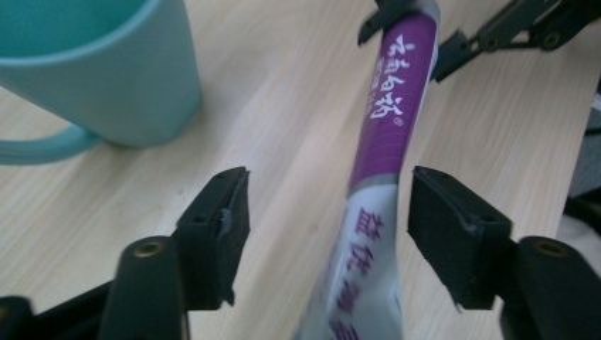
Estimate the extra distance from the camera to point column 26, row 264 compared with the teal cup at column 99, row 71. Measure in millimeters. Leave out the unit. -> 58
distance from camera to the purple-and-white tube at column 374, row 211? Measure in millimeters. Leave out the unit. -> 112
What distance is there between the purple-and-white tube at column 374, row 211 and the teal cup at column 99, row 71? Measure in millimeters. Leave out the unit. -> 111
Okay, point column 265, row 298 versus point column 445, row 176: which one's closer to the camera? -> point column 445, row 176
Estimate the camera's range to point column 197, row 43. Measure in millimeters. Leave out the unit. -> 217
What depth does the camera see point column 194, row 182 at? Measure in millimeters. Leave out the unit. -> 191
